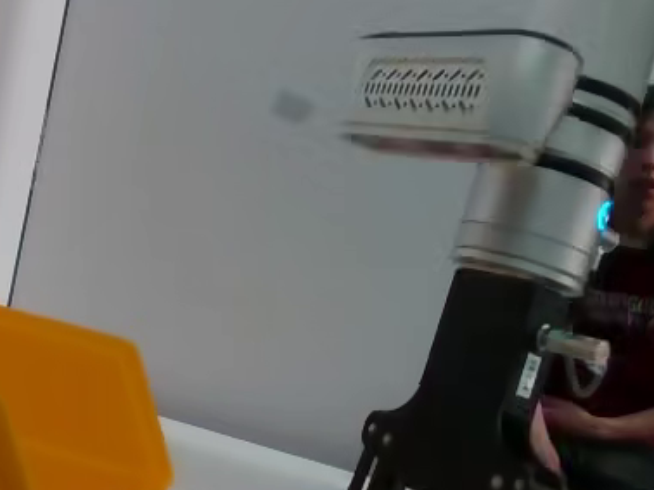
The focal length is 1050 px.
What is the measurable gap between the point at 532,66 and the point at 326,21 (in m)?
0.45

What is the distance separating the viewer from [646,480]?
1.89 metres

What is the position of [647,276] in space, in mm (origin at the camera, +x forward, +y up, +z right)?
(2148, -61, 624)

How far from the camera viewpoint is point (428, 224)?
827mm

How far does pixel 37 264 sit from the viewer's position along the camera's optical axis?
2.841ft

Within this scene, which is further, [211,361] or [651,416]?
[651,416]

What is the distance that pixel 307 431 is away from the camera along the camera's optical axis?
2.782ft

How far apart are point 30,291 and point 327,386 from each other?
26.1cm

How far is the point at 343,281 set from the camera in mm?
836

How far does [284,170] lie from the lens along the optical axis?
32.94 inches

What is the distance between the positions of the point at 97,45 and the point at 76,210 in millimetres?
136

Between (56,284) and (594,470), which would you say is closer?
(56,284)

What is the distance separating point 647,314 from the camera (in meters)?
2.15

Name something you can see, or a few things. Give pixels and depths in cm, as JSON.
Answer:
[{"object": "pale grey wall panel", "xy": [258, 142], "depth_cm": 83.8}]

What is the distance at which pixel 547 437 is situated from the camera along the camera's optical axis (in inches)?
81.25

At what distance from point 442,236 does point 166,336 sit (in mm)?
236

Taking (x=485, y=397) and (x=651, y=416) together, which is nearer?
(x=485, y=397)

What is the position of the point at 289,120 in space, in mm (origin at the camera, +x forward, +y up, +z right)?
(834, 99, -29)
